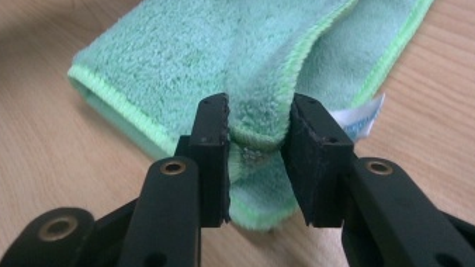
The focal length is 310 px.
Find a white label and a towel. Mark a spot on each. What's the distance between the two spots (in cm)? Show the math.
White label: pixel (363, 117), depth: about 11.8 cm
Towel: pixel (229, 38), depth: about 15.9 cm
Gap in the image plane: about 6.5 cm
Depth gap = 15.9 - 11.8 = 4.1 cm
Distance = sqrt(gap in the image plane^2 + depth gap^2) = sqrt(6.5^2 + 4.1^2) = 7.7 cm
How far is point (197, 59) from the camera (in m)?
0.146
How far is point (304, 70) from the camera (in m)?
0.135
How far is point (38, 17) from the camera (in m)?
0.206
